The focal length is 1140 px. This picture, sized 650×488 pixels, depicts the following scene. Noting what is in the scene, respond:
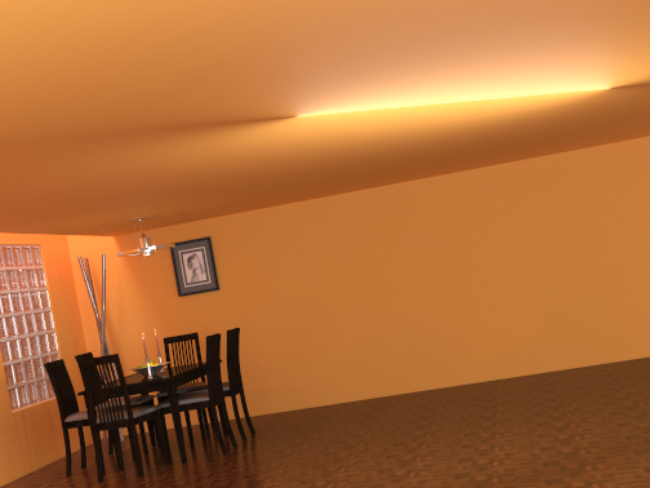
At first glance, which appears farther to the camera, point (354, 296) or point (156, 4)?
point (354, 296)

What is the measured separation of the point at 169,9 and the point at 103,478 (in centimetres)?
524

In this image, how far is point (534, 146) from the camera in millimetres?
8216

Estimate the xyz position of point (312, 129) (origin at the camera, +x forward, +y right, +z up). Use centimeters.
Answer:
(522, -6, 51)

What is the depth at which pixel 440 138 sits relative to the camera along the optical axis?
6582mm

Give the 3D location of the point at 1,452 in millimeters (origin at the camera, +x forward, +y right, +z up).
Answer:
(7915, -2281, -1467)

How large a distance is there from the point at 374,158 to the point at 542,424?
188 cm

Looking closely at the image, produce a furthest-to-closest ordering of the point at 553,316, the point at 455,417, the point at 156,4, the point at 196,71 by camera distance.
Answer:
the point at 553,316
the point at 455,417
the point at 196,71
the point at 156,4

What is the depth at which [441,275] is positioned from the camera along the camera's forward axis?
30.8ft

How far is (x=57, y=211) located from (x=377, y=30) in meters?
3.93

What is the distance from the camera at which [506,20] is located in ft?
11.6

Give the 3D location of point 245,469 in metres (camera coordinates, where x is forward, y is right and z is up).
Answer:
(6.77, -0.48, -1.35)

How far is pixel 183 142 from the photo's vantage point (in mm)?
4898

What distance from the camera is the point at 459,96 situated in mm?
4990

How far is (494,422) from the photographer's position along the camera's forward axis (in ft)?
22.9

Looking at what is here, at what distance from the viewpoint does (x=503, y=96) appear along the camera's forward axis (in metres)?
5.24

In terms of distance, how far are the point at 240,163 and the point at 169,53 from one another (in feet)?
9.48

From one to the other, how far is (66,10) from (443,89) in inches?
95.2

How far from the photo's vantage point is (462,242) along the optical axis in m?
9.36

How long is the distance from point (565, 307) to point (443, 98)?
182 inches

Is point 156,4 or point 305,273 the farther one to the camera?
point 305,273

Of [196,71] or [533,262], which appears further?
[533,262]

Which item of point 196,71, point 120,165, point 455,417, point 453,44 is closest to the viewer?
point 196,71
